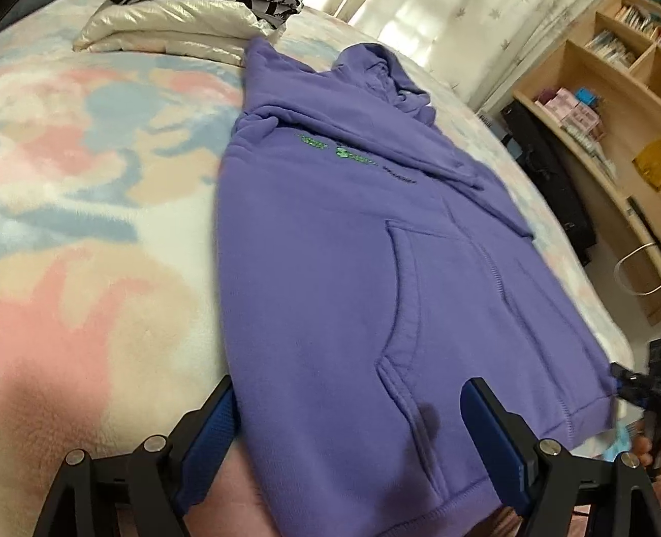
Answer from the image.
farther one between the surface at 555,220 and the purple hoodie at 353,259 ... surface at 555,220
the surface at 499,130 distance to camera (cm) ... 129
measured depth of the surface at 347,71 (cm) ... 45
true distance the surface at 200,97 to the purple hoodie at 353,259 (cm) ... 22
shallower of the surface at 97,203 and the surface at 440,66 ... surface at 97,203
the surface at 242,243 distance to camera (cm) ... 15
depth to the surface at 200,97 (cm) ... 25
